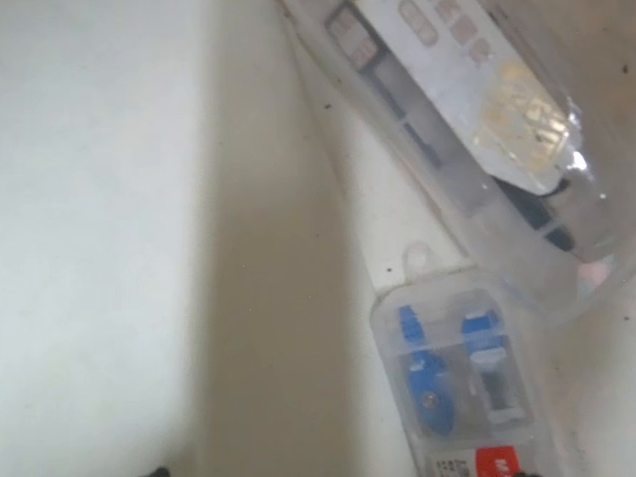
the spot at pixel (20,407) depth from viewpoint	4 inches
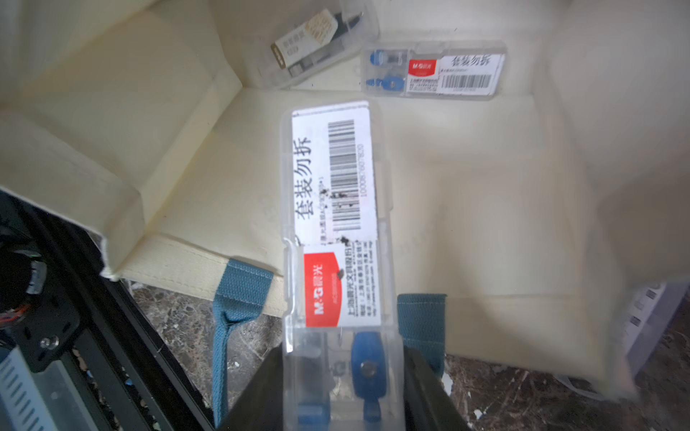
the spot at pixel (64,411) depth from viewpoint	10 inches
